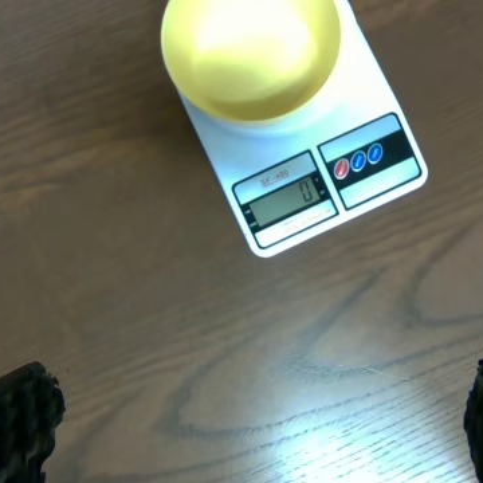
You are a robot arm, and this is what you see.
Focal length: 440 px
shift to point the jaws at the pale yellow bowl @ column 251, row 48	1.2 centimeters to the left; 5.9 centimeters up
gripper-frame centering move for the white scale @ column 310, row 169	3.3 centimeters to the right; 2.6 centimeters down
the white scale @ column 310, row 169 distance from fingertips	25.9 centimeters
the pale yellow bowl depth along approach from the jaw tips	28.0 centimeters
